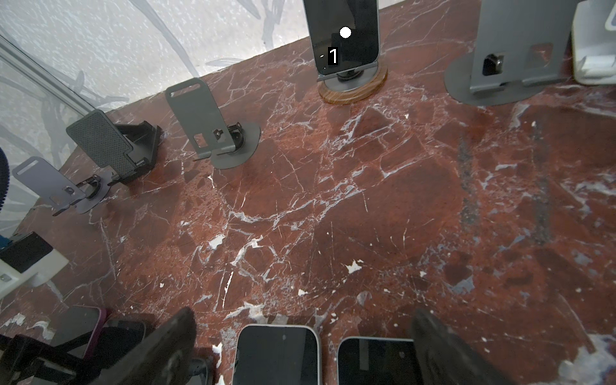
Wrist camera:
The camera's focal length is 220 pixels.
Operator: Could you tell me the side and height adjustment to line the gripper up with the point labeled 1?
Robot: The alignment correction needed for the point labeled 1 in the gripper's frame is 0.051 metres right and 0.126 metres up.
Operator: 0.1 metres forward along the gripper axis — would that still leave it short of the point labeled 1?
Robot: Yes.
